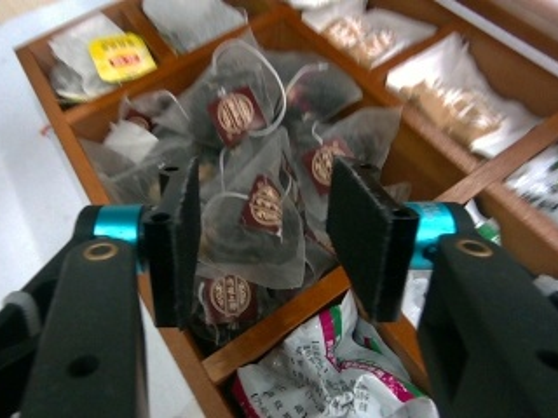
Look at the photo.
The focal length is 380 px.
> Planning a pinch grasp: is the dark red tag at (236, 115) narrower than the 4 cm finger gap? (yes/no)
Yes.
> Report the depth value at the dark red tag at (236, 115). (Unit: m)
Estimated at 0.152 m.
